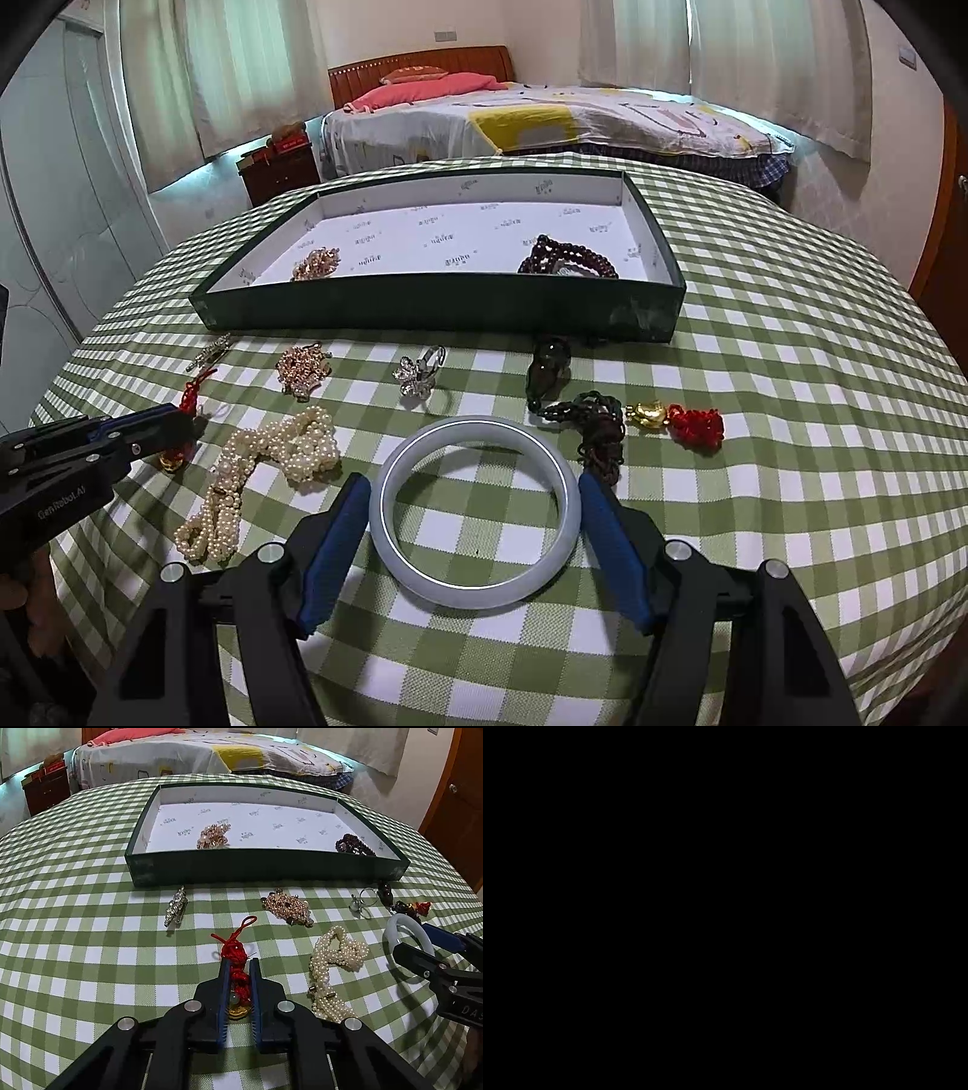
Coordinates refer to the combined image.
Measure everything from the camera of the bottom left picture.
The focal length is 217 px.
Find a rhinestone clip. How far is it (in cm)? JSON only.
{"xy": [175, 906], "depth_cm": 15.7}
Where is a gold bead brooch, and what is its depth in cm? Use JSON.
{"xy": [288, 905], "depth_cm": 17.6}
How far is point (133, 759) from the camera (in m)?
0.681
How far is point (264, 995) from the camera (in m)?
0.088
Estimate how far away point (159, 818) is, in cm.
26.4
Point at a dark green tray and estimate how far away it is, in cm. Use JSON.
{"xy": [261, 867], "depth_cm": 18.5}
